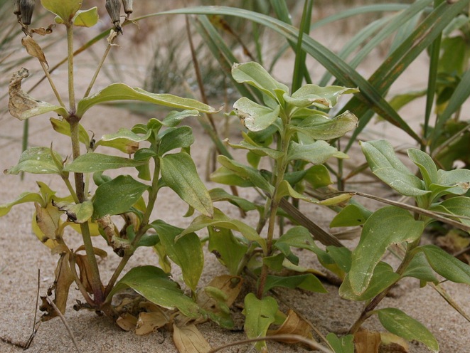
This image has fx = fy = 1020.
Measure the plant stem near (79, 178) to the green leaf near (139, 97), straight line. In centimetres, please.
4.1 centimetres

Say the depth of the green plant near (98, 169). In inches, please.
13.3 inches

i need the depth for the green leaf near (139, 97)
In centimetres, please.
32.8 centimetres

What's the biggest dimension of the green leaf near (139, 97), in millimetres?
45 millimetres

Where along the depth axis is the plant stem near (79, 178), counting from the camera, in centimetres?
34.9 centimetres

